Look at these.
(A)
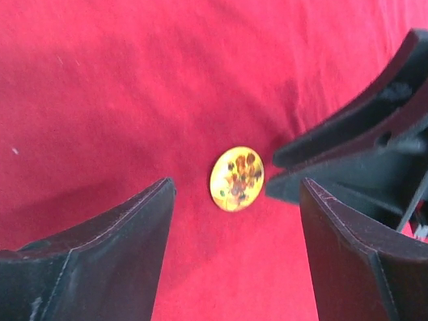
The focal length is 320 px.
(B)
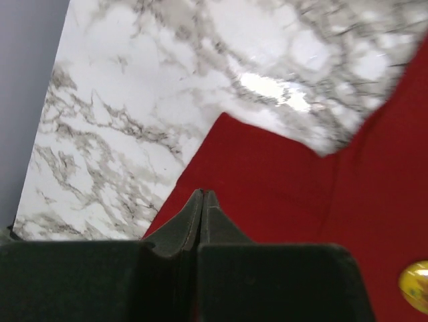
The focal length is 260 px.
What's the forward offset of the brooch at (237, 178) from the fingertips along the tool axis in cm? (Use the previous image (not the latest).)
4.1 centimeters

